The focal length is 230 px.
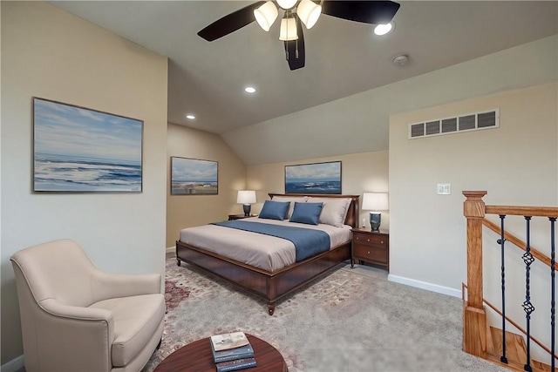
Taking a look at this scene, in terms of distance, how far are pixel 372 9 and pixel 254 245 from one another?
2.37 metres

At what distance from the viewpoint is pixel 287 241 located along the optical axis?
2.85m

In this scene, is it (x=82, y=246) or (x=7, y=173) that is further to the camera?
(x=82, y=246)

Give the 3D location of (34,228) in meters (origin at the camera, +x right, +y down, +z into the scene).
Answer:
(-1.86, 0.32, 1.77)

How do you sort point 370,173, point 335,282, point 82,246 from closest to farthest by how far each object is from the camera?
point 82,246, point 335,282, point 370,173

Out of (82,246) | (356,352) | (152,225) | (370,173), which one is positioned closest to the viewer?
(356,352)

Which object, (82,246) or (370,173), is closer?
(82,246)

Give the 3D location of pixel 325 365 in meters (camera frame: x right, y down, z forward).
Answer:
(0.22, 0.83, 1.08)

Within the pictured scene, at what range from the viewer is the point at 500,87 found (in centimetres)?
253

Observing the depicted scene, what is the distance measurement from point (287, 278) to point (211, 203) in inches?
135

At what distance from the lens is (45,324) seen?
136 centimetres

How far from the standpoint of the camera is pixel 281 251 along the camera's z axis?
2646 millimetres

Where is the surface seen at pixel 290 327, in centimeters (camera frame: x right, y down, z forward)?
(11, 132, 218)

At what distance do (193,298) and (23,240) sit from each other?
1.64m

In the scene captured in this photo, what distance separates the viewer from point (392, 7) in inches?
51.6

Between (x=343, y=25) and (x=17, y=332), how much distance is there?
3534 mm

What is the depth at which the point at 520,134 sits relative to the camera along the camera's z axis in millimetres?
2422

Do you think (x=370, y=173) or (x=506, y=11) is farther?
(x=370, y=173)

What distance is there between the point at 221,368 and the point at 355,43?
276 cm

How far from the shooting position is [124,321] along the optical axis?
4.87 ft

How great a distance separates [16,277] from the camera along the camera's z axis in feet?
4.73

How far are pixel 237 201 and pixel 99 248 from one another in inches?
143

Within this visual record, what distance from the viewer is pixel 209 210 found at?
5527 mm
